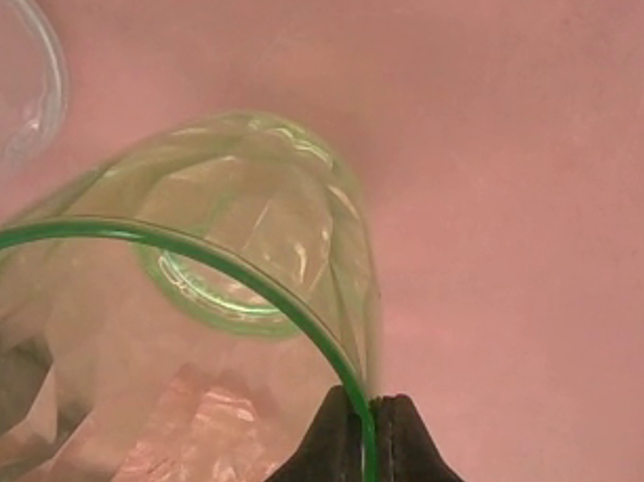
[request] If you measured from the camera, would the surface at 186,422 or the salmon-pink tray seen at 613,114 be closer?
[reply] The surface at 186,422.
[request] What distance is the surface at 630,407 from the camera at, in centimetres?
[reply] Approx. 24.0 centimetres.
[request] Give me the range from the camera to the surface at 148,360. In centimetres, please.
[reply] Approx. 18.3 centimetres.
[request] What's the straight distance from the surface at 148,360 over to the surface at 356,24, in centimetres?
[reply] Approx. 10.4 centimetres.
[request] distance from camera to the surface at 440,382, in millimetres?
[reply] Approx. 253 millimetres.
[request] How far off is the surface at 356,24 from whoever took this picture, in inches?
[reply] Approx. 8.8 inches.
